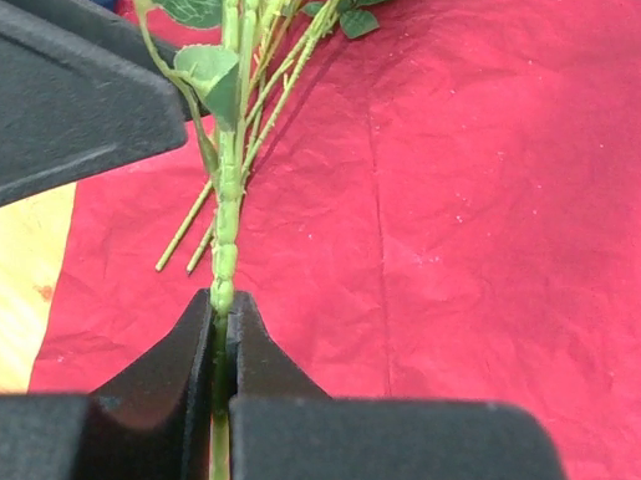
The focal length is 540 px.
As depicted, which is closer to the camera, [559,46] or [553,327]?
[553,327]

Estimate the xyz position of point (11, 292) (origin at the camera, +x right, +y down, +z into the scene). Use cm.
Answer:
(-26.9, 4.7, 43.6)

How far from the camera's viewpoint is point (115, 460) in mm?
41

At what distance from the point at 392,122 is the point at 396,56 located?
0.071 meters

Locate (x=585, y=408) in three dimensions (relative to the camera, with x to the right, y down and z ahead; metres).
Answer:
(0.154, 0.099, 0.338)

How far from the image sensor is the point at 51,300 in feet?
1.398

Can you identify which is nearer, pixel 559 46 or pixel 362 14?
pixel 559 46

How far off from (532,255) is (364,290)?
114 millimetres

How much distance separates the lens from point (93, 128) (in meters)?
0.095

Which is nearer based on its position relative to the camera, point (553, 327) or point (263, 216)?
point (553, 327)

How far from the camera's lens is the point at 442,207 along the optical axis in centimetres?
40.9

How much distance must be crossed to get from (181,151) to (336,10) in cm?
19.5

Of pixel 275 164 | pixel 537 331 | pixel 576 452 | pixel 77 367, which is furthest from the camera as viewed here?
pixel 275 164

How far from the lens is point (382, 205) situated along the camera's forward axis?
417 mm

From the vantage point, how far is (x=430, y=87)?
1.504 feet

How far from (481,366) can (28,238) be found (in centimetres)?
38.9

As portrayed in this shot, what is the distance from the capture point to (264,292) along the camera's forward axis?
400 mm

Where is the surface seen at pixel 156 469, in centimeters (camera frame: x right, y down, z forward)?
(-1.5, 2.1, 4.8)

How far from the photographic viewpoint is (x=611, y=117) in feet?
1.378

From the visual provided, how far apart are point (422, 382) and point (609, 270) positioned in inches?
5.56

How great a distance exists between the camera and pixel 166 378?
0.270ft

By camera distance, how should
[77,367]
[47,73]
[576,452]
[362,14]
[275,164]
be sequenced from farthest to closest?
[362,14] → [275,164] → [77,367] → [576,452] → [47,73]

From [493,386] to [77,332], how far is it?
1.004 ft
